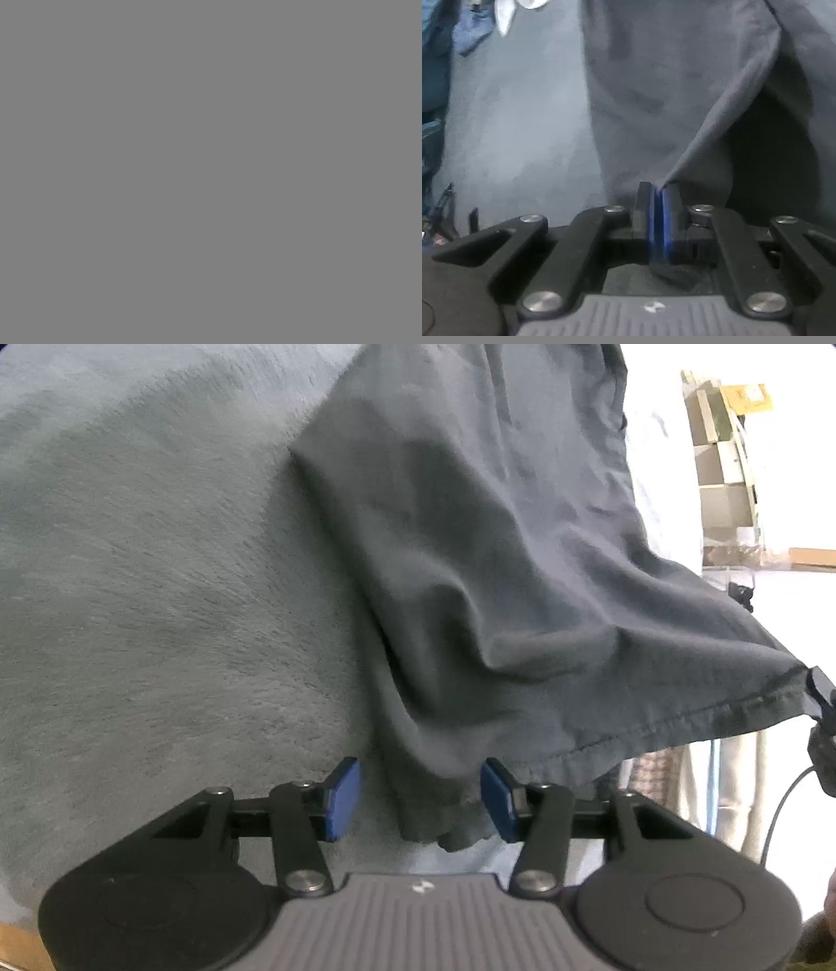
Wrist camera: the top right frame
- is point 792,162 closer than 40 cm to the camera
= yes
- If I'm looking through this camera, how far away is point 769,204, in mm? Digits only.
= 336
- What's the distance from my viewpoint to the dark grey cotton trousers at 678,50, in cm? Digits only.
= 40.2
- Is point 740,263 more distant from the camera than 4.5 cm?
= yes
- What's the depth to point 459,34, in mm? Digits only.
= 907
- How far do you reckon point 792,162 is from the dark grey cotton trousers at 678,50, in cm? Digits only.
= 17.6
